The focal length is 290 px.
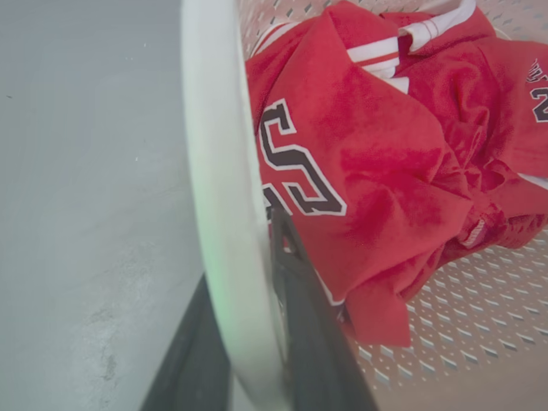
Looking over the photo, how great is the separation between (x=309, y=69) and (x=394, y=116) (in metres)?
0.06

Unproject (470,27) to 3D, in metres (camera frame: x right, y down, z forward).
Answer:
(0.151, -0.137, 0.215)

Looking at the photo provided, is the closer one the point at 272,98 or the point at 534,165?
the point at 272,98

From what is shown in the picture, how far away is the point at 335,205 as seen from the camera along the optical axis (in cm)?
15.7

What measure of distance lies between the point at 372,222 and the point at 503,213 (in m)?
0.13

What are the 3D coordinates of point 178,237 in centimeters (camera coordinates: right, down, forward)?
(-7.8, 2.6, 23.7)

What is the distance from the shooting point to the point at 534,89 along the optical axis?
0.707 ft

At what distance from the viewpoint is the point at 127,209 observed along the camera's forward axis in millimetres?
232

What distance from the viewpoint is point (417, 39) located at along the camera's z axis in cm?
20.1

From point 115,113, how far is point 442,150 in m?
0.23

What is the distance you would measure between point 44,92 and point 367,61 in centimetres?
23.6

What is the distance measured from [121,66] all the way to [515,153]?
305 mm

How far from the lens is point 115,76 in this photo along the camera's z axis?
0.22 meters

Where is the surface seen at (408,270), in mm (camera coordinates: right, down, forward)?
(70, 34, 153)

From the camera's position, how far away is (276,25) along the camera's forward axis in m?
0.18

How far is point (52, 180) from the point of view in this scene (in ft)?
0.72

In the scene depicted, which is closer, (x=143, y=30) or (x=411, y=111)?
(x=411, y=111)

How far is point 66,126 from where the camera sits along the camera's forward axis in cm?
21.7

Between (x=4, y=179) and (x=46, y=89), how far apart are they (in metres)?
0.08

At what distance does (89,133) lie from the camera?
0.724ft

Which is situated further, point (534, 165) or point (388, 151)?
point (534, 165)
